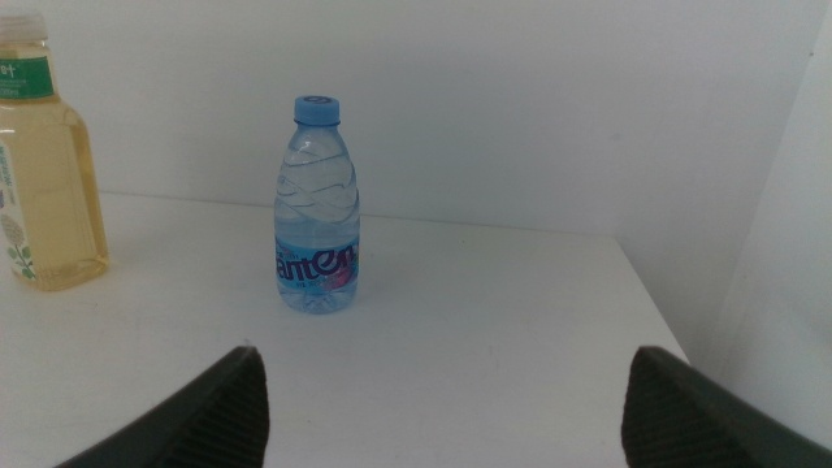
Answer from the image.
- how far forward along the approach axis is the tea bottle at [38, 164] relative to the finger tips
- Only counting the approach direction, the tea bottle at [38, 164] is forward of the fingertip plane by 31.0cm.
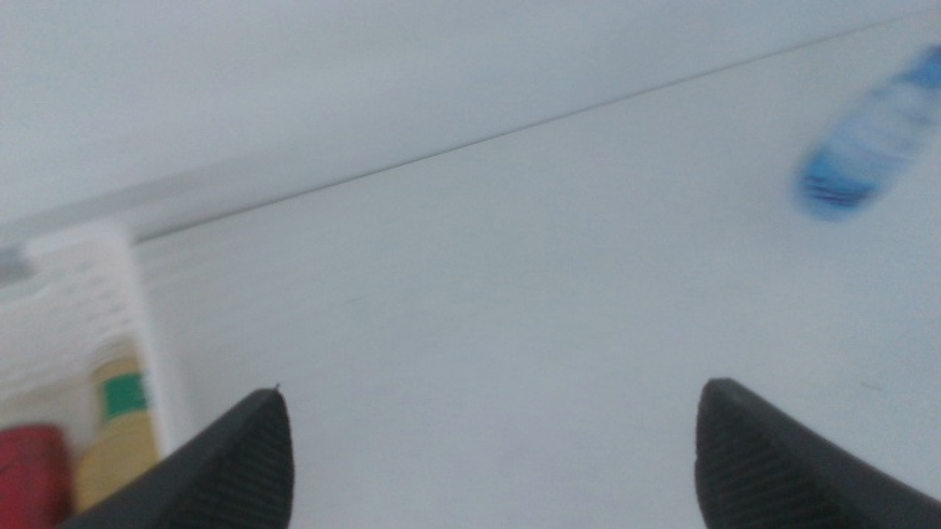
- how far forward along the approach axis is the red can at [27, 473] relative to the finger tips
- Only counting the approach direction, the red can at [27, 473] is forward of the fingertip plane by 21.6cm.
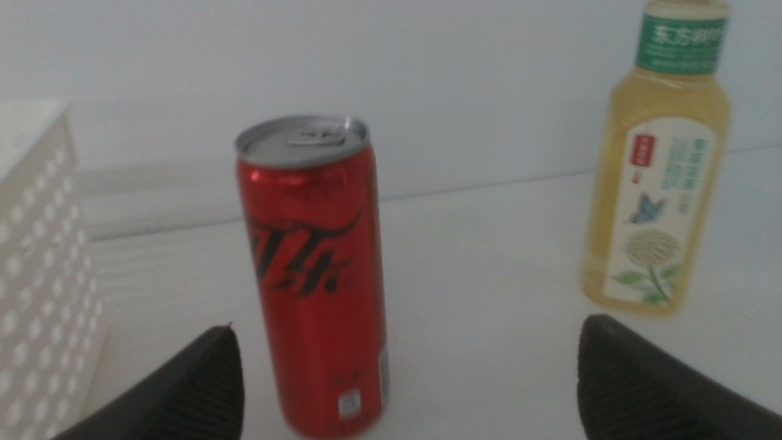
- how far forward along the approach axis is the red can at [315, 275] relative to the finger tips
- Only counting the approach direction, the red can at [315, 275] is forward of the fingertip plane by 9.1cm.
